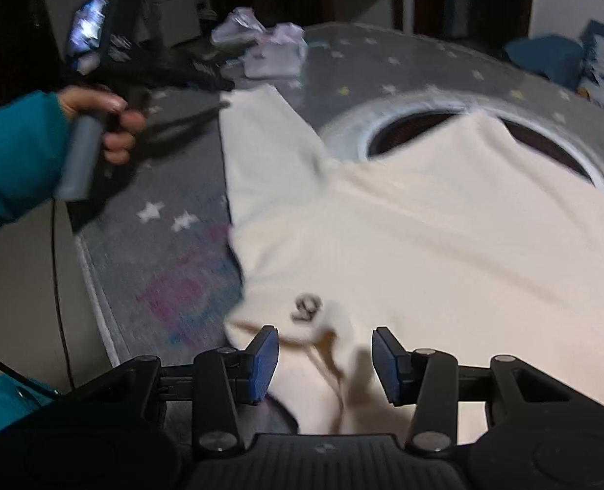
grey star-print table cover position in the image = <168, 221>
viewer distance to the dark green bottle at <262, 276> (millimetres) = Dark green bottle not found.
point-to-point distance the small dark logo at <307, 307>–the spot at pixel <525, 175> (millimetres) = 244
deeper of the spot at pixel <269, 4> and the cream garment at <447, 241> = spot at pixel <269, 4>
